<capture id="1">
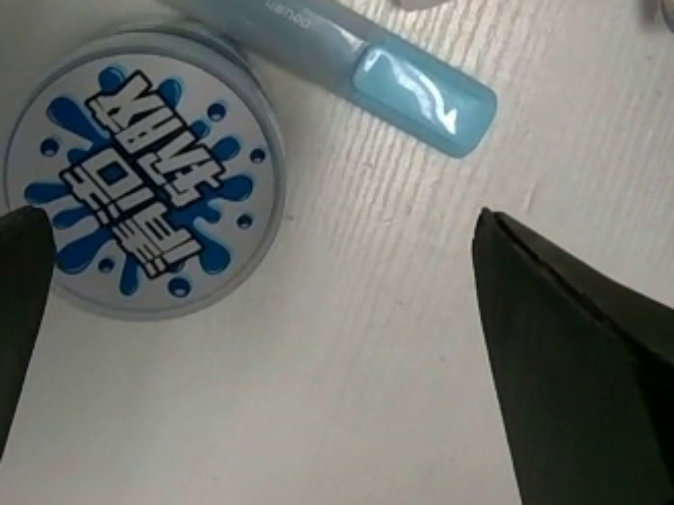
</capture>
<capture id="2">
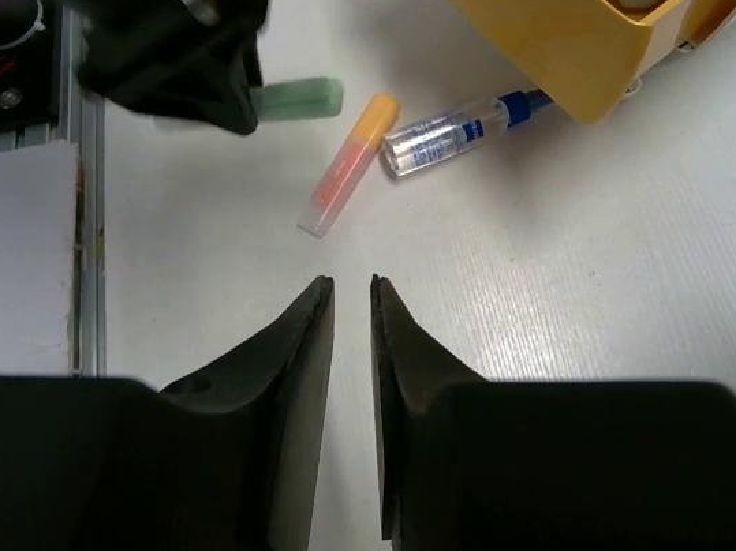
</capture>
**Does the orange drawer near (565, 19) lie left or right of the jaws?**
Right

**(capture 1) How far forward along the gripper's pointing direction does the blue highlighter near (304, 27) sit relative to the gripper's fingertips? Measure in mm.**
About 86 mm

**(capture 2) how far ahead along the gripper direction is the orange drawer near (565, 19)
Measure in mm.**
About 154 mm

